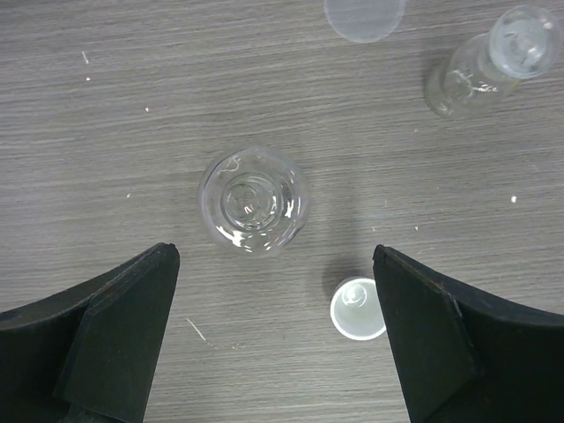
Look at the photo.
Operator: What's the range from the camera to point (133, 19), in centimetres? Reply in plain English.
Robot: The depth of point (133, 19) is 28.0 cm.
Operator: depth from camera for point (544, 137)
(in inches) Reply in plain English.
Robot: Along the camera's viewing axis, point (544, 137) is 10.7 in out.
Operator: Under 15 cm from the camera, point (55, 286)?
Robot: No.
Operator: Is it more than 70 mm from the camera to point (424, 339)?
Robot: Yes.
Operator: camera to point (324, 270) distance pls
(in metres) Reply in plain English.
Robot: The z-distance from the camera to point (324, 270) is 0.284 m.
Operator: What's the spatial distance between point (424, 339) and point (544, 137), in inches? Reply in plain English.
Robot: The estimated distance from point (544, 137) to point (424, 339) is 10.2 in.
